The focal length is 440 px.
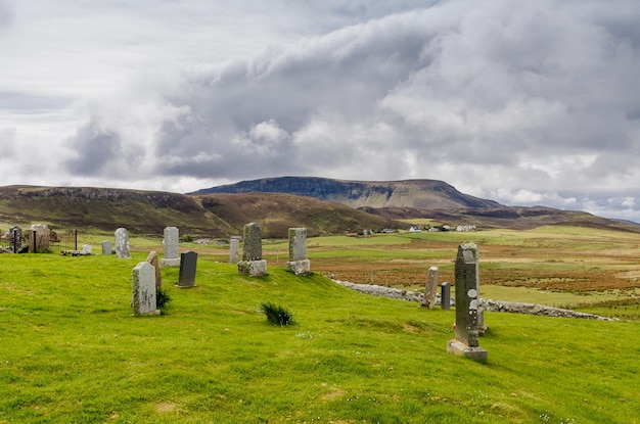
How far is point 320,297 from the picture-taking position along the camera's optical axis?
29.7 m

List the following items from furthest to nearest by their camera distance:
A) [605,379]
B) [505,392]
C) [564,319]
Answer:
[564,319], [605,379], [505,392]

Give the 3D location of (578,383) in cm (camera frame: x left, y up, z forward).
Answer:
(-871, -580, 1484)

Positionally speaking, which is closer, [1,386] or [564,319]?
[1,386]

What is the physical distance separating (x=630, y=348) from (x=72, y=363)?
74.0 feet

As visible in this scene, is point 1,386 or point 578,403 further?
point 578,403

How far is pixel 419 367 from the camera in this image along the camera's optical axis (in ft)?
43.6

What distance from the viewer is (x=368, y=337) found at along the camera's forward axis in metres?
16.7

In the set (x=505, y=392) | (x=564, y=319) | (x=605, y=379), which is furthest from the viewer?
(x=564, y=319)

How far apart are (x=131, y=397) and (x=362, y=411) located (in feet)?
17.3

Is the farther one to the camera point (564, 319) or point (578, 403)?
point (564, 319)

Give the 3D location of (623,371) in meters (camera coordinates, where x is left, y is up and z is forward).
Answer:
(-11.68, -6.15, 16.94)

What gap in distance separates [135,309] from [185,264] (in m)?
6.97

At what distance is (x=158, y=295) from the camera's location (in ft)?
64.8

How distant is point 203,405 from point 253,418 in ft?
4.17

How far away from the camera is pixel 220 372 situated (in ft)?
38.6

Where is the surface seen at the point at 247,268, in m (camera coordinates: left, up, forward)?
(4.88, -3.81, 29.78)

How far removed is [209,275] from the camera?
95.4 feet

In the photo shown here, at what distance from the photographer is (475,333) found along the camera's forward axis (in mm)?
15609

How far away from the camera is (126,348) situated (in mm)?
13203

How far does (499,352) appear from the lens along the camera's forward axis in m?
17.5

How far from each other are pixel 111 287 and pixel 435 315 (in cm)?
1855

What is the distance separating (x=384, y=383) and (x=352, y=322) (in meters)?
8.69
